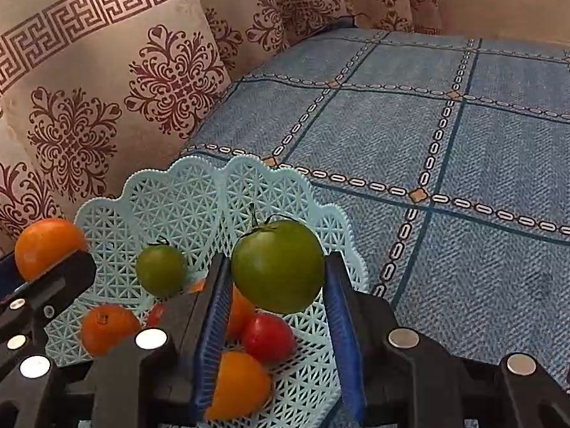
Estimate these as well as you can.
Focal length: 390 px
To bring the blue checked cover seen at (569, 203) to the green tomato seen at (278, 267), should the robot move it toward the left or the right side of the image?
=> Left.
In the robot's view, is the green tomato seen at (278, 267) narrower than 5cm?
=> Yep.
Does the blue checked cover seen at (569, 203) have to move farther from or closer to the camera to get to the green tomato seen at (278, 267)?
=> Closer.
